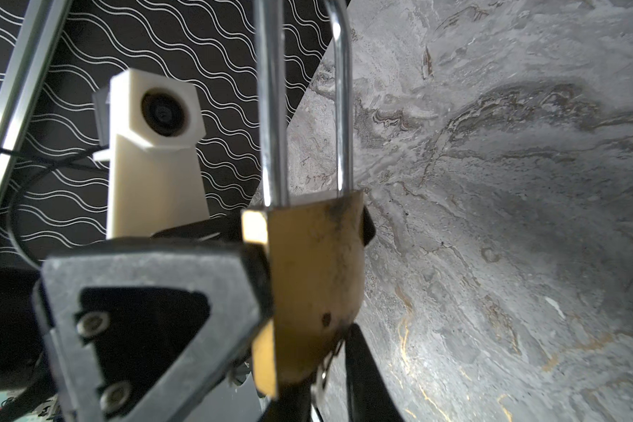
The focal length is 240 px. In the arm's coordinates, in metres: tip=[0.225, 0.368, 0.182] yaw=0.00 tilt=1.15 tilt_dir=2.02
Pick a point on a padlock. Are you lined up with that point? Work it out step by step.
Padlock: at (307, 230)
Going straight down, the gripper lands at: (327, 338)
Error right in the image ≈ 0.028 m (as if seen from straight overhead; perspective puts the point's pixel left of the landing spot)
Error up in the image ≈ 0.024 m
Image right, in the arm's axes = (cos(yaw), sin(yaw)) = (cos(0.00), sin(0.00)) = (1.000, 0.000)
Image up, in the arm's axes = (-sin(yaw), cos(yaw)) = (0.000, 1.000)
Move = error right · image right + error up · image up = 0.028 · (1.000, 0.000) + 0.024 · (0.000, 1.000) = (0.028, 0.024) m
New position = tip + move = (0.225, 0.368) + (0.028, 0.024) = (0.253, 0.392) m
Distance to move = √(0.028² + 0.024²) = 0.037 m
Lined up (within 0.02 m)? 0.037 ≥ 0.02, so no
